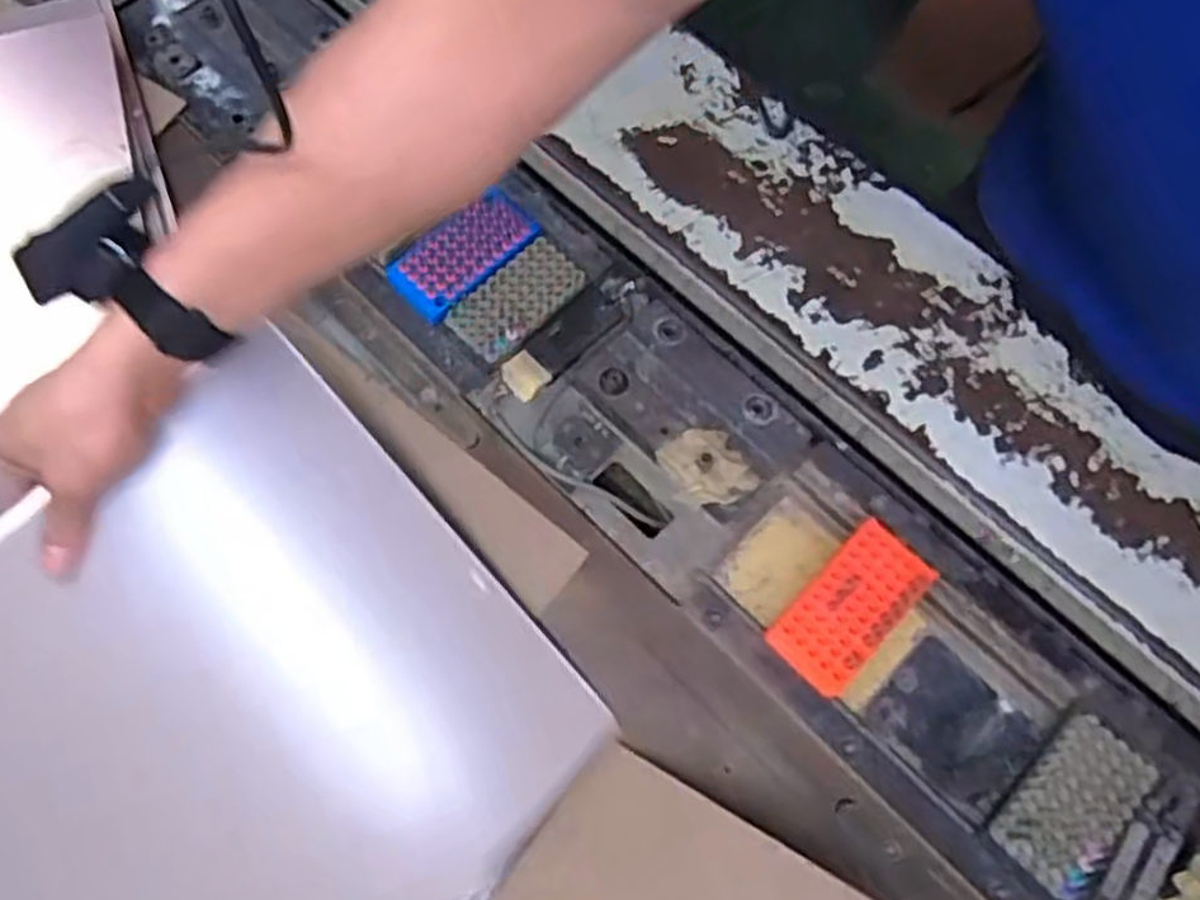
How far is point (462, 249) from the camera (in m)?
0.675
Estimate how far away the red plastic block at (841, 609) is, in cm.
58.9
